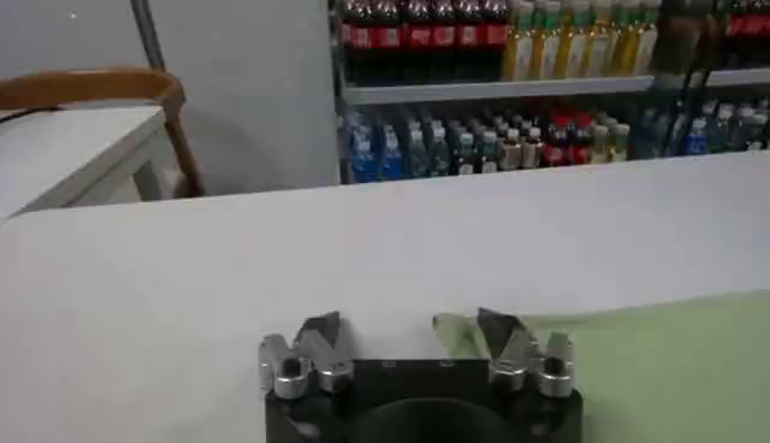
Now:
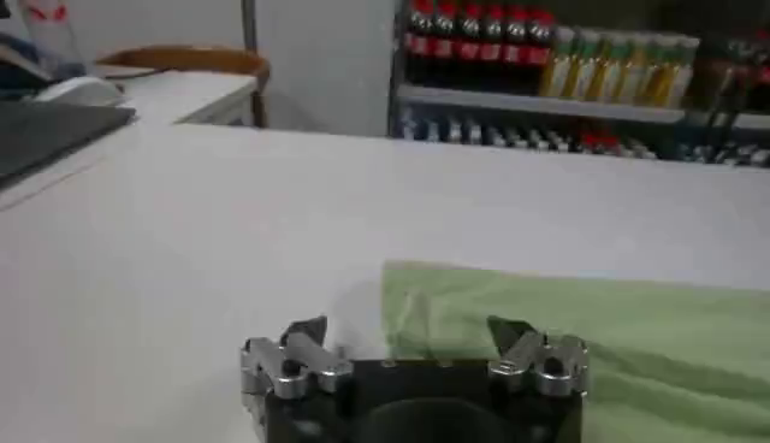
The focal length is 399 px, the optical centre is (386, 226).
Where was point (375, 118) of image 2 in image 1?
[320, 129]
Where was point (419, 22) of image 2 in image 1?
[356, 10]
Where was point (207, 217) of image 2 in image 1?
out of view
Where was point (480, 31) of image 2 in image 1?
[429, 13]
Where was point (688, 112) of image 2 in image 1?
[657, 77]
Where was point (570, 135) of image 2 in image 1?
[538, 116]
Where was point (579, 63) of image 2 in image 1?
[541, 37]
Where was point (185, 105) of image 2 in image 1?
[50, 169]
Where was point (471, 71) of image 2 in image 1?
[423, 61]
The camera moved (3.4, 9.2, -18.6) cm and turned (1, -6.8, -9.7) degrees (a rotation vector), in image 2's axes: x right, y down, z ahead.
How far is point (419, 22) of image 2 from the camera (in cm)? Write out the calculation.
In image 1: (356, 10)
Lens distortion: small
Corrected for the turn = (356, 10) rotated by (-1, 6.8, 9.7) degrees = (439, 20)
Shift in x = 439 - 419 = 20 px
Pixels from centre = 439 - 386 = 53 px
Depth = (focal length * move right - pixels from centre * move ahead) / shift = (399 * 3.4 - 53 * (-18.6)) / 20 = (1356.6 - (-985.8)) / 20 = 2342.4 / 20 = 117.1 cm
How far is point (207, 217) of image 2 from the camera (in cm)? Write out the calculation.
In image 1: out of view, so can't triangulate
Depth ~ 35.0 cm
